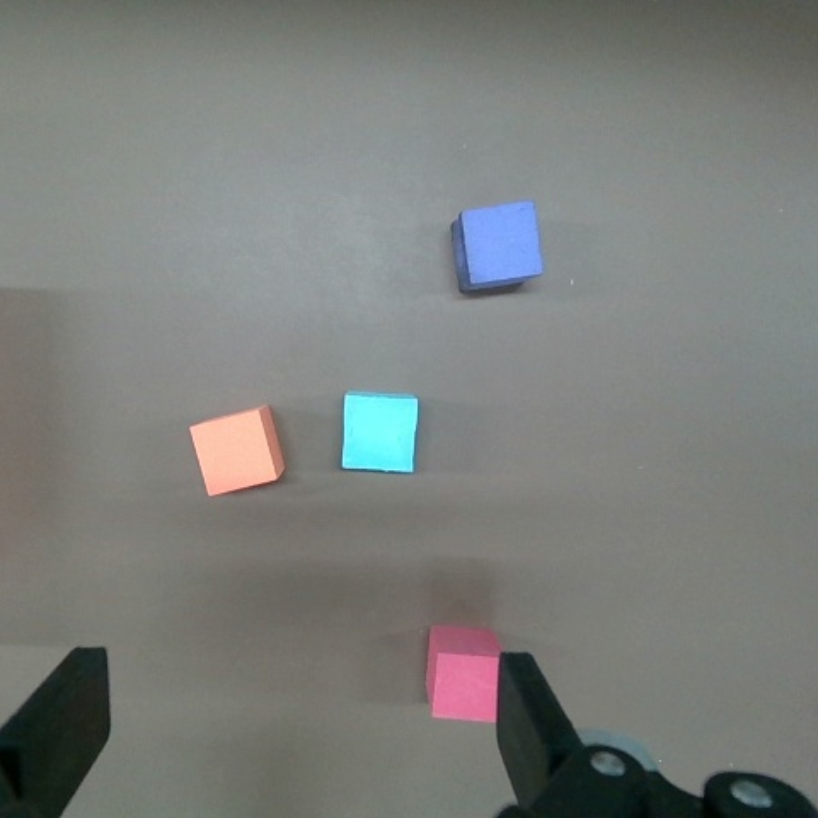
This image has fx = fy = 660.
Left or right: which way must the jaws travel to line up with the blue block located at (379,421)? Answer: Right
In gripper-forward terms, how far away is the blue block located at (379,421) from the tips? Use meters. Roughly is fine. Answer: 0.38 meters
